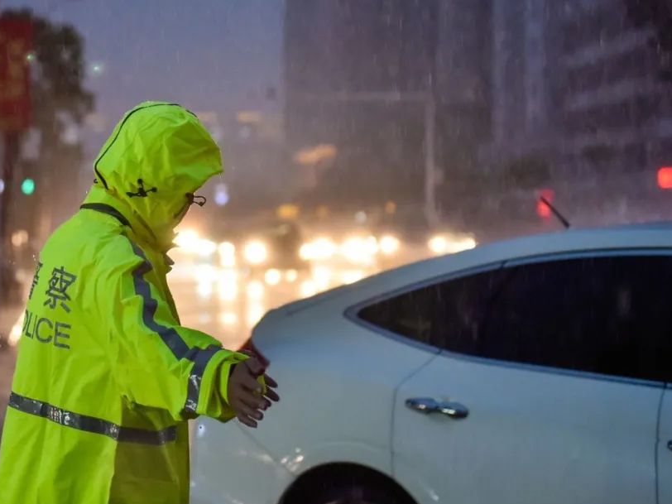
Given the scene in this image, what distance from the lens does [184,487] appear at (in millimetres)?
2654

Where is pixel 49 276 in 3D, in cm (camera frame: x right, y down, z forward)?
(-65, 5, 259)

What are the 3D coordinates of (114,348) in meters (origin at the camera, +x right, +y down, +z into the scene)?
(-0.47, 0.20, 2.42)

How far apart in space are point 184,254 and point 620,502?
33478mm

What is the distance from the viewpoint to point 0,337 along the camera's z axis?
1695cm

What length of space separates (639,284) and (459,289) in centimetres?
62

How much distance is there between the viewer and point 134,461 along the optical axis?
2507 mm

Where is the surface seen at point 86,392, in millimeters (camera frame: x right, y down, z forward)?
(-540, 305, 2485)

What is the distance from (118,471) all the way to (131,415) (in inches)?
4.8

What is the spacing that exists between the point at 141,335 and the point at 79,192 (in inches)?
2362

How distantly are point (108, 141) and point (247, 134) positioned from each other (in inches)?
1482

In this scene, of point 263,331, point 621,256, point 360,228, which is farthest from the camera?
point 360,228

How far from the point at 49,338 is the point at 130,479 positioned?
36 cm

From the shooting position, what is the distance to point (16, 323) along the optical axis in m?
20.0

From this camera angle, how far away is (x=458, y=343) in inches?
155

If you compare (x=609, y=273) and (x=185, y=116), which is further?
(x=609, y=273)

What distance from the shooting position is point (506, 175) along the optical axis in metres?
58.3

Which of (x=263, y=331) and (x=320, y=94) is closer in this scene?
(x=263, y=331)

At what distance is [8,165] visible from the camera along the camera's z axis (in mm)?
25924

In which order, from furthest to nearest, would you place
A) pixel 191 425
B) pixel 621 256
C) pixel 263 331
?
pixel 191 425, pixel 263 331, pixel 621 256

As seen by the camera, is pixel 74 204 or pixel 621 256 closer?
pixel 621 256

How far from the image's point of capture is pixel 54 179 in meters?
55.4

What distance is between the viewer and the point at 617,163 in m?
69.4
